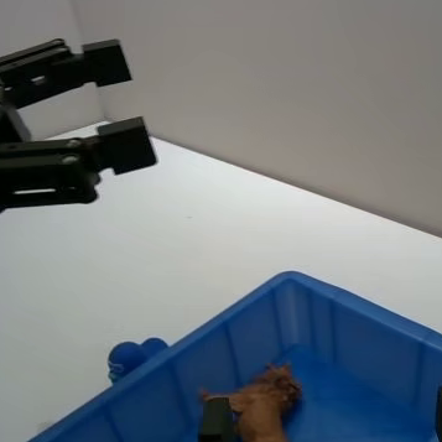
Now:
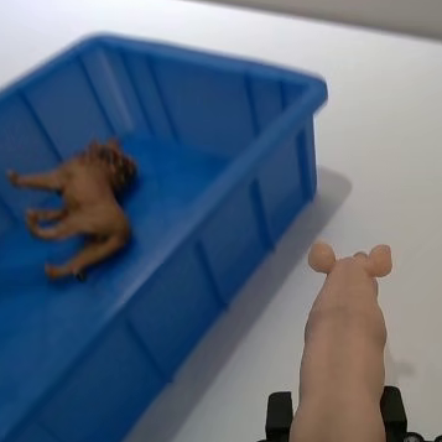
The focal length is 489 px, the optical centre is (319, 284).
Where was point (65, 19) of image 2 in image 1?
[243, 209]
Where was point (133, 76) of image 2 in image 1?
[312, 309]
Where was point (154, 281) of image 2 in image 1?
out of view
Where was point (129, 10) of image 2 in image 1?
[297, 208]
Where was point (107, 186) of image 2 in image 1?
[278, 415]
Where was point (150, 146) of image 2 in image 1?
[311, 363]
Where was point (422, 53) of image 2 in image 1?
out of view
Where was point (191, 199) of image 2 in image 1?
[346, 433]
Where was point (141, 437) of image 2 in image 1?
out of view
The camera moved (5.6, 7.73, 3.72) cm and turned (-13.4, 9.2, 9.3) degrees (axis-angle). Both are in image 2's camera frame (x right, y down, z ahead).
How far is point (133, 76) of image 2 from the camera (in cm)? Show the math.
In image 1: (312, 309)
Lens distortion: small
Without the rotation = (312, 309) rotated by (13.4, -9.2, -9.3) degrees = (227, 201)
Shift in y = 201 − 76 = 125 px
Pixels from centre = 201 − 284 = -83 px
Depth = (focal length × move down − pixels from centre × move ahead) / shift = (489 × 7.73 − (-83) × 3.72) / 125 = (3779.97 − (-308.76)) / 125 = 4088.73 / 125 = 32.7 cm
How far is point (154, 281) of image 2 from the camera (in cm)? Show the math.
In image 1: out of view, so can't triangulate
Estimated depth ≈ 18.8 cm
